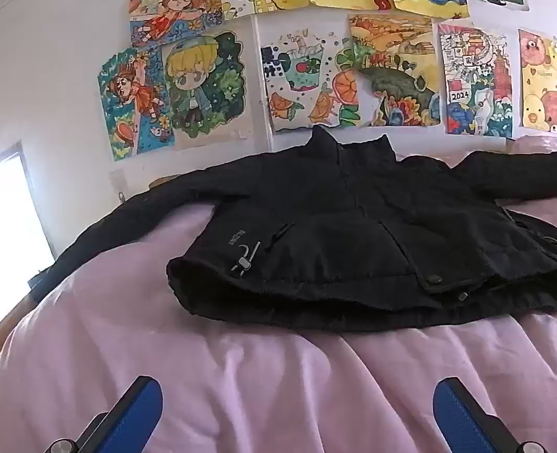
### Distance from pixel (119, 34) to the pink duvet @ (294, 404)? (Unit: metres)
1.14 m

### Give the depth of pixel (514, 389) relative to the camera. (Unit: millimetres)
169 mm

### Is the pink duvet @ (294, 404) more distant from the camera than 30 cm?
No

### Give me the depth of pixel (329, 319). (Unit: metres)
0.24 m

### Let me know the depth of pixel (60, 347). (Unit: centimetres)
24 cm

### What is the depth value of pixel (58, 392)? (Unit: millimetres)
198 mm

